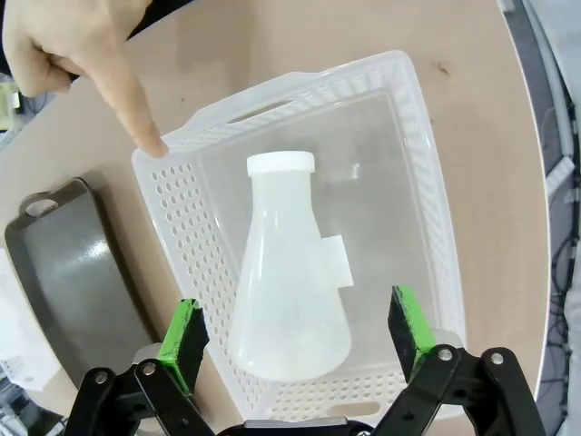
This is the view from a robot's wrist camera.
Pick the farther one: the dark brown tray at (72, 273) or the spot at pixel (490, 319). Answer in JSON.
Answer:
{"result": "dark brown tray at (72, 273)"}
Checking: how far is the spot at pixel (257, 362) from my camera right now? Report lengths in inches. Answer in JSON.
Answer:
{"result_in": 9.2}
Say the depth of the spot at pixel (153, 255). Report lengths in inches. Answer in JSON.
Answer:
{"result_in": 13.8}
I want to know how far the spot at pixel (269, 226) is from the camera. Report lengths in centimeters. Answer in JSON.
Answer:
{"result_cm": 23.5}
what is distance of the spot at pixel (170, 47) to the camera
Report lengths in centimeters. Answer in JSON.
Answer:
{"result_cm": 27.7}
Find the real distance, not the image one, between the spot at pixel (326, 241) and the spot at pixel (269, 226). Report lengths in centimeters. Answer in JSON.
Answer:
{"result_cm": 7.5}
